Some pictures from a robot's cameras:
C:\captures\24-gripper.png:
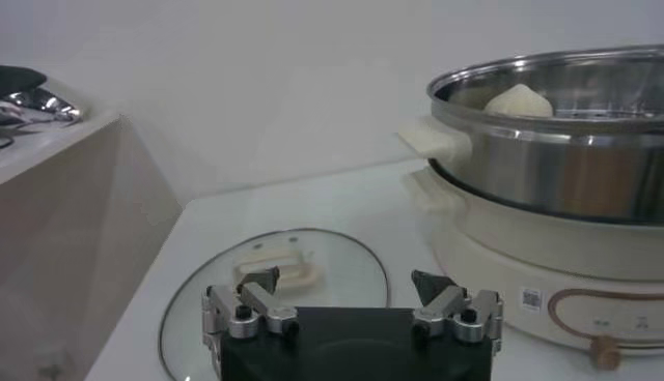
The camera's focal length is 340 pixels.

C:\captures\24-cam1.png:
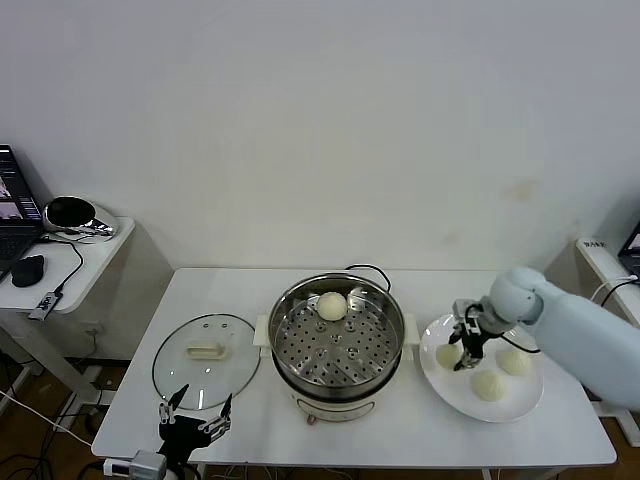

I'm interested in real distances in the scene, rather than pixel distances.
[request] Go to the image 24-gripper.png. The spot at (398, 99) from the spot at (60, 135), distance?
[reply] 56.8 cm.
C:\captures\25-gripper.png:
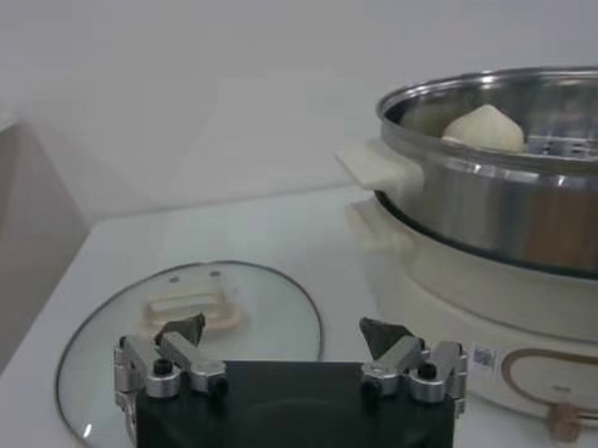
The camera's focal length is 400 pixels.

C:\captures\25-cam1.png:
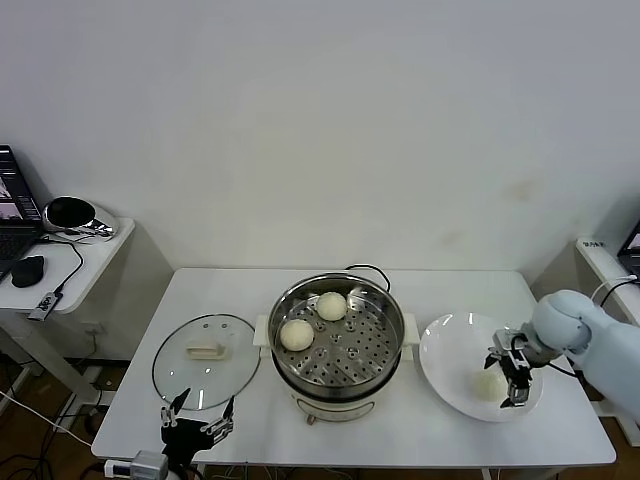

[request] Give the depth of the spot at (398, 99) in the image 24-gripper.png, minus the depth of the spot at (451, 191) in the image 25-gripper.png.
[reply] 39.3 cm.
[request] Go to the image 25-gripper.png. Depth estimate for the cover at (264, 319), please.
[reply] 45.3 cm.
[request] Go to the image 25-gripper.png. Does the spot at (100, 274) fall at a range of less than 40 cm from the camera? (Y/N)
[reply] N.
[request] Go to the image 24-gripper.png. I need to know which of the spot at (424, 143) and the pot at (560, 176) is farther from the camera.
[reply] The spot at (424, 143).
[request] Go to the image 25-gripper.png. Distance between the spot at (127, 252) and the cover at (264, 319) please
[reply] 27.3 cm.
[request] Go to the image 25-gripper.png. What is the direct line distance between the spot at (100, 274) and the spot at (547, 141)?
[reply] 58.1 cm.
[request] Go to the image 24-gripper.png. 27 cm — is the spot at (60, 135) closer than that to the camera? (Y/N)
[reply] N.
